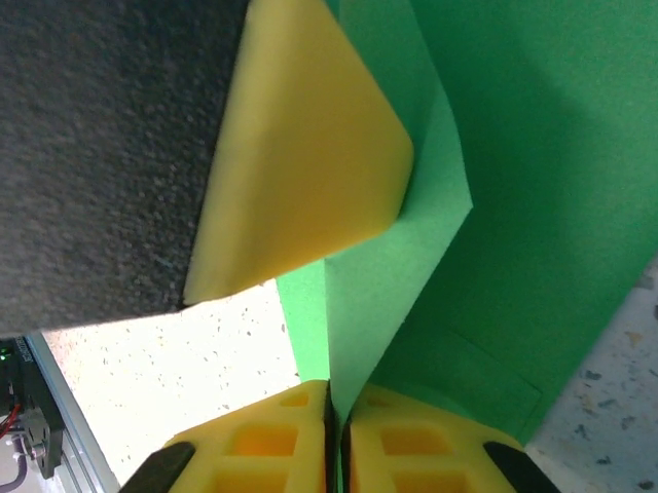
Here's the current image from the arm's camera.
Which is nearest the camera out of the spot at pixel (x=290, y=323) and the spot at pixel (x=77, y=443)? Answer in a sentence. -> It looks like the spot at pixel (x=290, y=323) is nearer.
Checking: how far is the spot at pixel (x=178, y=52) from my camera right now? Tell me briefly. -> Roughly 1.4 in.
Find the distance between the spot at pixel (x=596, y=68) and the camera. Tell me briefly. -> Estimated at 2.7 in.
